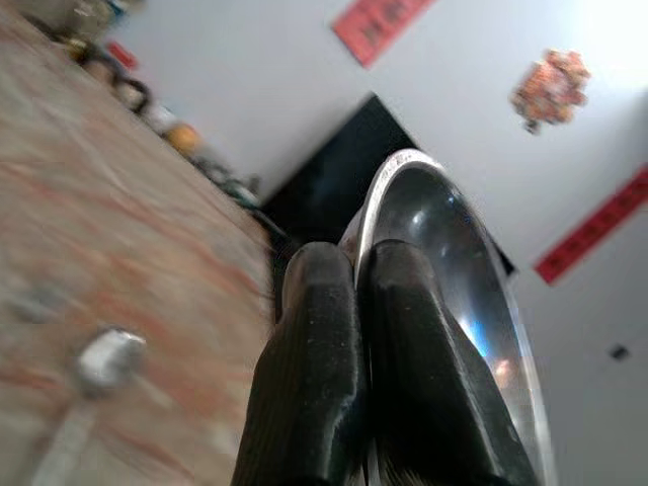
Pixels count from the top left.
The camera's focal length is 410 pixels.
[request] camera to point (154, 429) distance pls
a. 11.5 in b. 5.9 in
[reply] a.
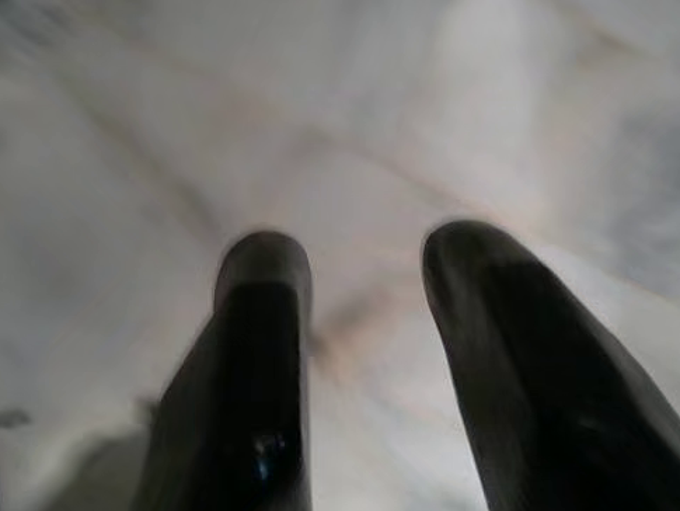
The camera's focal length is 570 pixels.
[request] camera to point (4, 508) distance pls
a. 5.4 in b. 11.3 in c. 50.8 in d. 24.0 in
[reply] d.
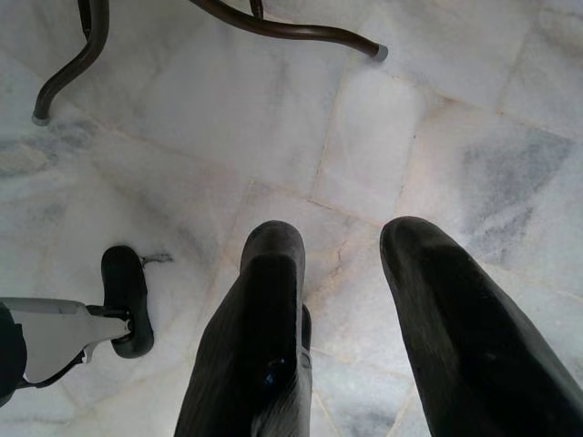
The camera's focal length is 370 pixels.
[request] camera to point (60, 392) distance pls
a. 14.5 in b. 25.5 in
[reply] b.
